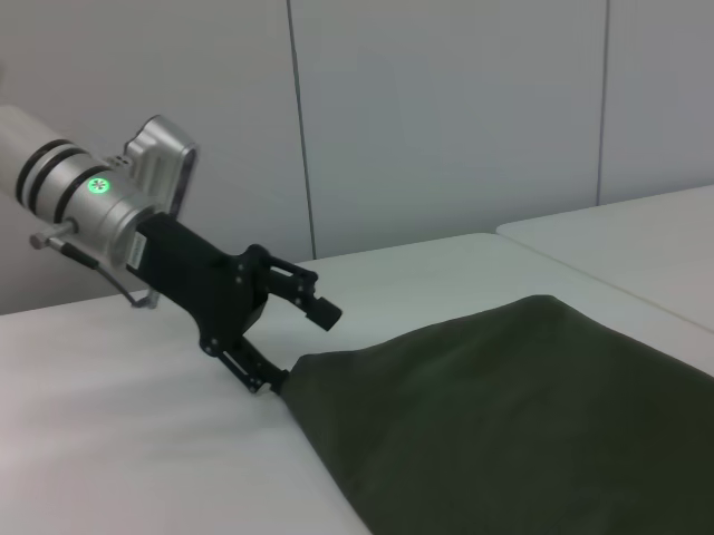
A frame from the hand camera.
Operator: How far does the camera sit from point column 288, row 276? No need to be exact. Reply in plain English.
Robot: Point column 288, row 276 lies at roughly 18 inches from the camera.
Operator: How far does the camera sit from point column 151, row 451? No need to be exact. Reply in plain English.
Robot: Point column 151, row 451 lies at roughly 17 inches from the camera.
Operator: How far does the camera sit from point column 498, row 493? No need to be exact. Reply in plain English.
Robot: Point column 498, row 493 lies at roughly 14 inches from the camera.
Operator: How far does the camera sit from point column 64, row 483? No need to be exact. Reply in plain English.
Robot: Point column 64, row 483 lies at roughly 16 inches from the camera.
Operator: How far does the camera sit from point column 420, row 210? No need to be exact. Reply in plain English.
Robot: Point column 420, row 210 lies at roughly 34 inches from the camera.
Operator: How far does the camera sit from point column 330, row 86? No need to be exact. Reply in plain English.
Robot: Point column 330, row 86 lies at roughly 31 inches from the camera.
